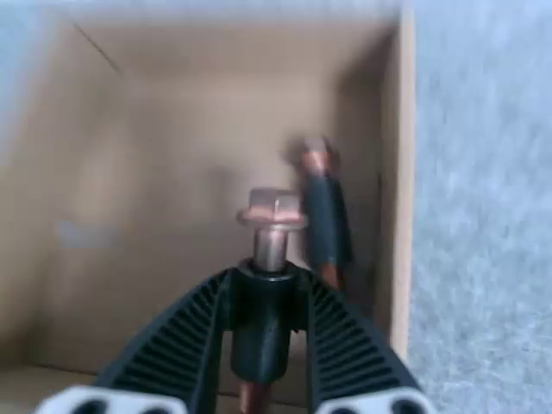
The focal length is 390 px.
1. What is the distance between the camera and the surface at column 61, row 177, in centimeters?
17.1 cm, roughly.
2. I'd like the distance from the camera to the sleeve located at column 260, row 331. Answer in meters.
Maybe 0.117 m.
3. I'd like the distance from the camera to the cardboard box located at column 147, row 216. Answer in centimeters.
Depth: 19.0 cm.
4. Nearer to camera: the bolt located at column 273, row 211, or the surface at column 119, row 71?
That would be the bolt located at column 273, row 211.
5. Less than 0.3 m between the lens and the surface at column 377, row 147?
yes
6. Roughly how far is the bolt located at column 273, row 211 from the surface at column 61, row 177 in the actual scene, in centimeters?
11.2 cm or so.
